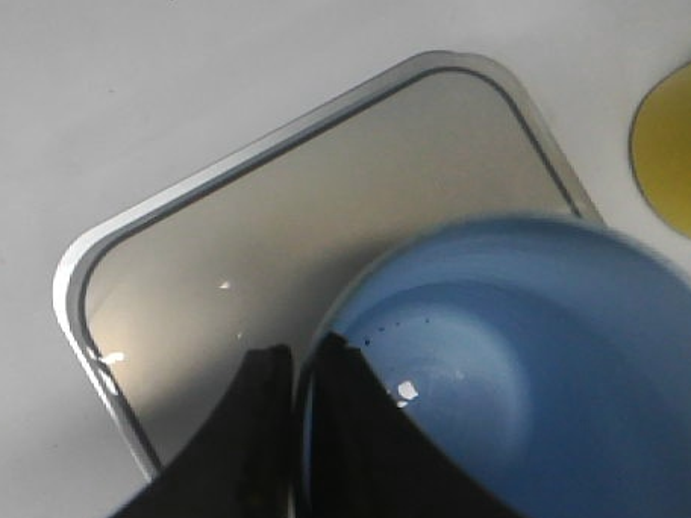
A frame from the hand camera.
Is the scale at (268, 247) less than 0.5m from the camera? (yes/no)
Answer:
Yes
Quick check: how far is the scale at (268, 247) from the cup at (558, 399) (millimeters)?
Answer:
80mm
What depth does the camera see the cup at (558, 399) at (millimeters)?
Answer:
186mm
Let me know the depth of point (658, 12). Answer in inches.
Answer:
10.4in
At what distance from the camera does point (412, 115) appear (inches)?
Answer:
8.0in
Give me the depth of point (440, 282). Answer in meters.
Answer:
0.189m
